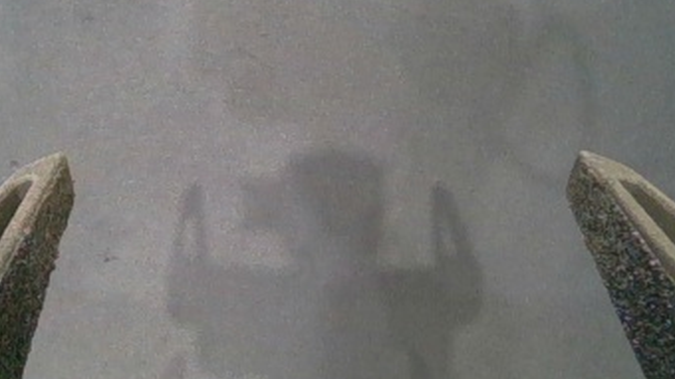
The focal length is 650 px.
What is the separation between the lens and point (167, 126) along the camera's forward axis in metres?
0.27

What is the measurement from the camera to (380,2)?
271 millimetres

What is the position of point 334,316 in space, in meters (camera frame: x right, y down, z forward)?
(-0.002, 0.054, 0.275)

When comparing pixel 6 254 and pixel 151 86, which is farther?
pixel 151 86

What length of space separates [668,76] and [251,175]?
175 millimetres

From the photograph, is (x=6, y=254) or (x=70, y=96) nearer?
(x=6, y=254)

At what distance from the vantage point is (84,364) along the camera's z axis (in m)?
0.27

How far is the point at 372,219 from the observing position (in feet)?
0.90

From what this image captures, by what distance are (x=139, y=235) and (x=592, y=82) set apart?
0.650 ft

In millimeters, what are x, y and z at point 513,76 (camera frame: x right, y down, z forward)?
(71, -46, 275)

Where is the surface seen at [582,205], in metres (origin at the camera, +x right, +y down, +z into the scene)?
(0.045, 0.003, 0.127)

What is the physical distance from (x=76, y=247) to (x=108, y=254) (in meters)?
0.01

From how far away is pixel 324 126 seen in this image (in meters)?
0.27

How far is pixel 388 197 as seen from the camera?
274mm

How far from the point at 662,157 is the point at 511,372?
0.11 meters

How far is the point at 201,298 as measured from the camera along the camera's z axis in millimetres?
271

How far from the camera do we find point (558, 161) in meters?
0.28

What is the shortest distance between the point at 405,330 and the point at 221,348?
0.259ft

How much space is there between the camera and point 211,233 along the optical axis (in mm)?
270

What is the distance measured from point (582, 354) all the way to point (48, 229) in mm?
240

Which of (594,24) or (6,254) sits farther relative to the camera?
(594,24)
